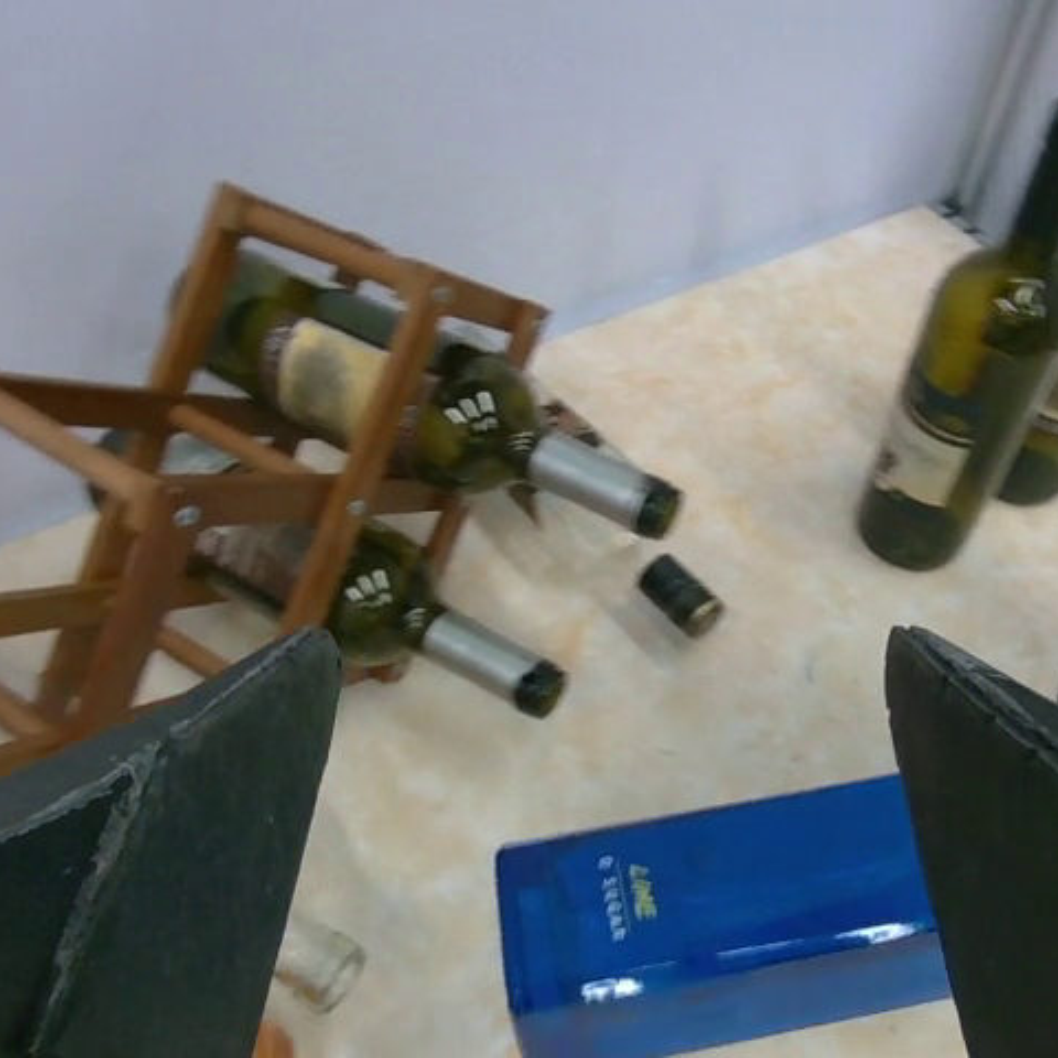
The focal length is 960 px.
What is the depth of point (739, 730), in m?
0.545
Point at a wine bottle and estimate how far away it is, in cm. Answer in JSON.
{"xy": [395, 622], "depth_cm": 47.7}
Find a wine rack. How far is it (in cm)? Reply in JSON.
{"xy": [336, 501], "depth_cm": 42.8}
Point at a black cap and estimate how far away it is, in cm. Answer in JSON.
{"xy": [673, 589], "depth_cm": 55.1}
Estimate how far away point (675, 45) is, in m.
0.660
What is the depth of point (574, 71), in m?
0.632
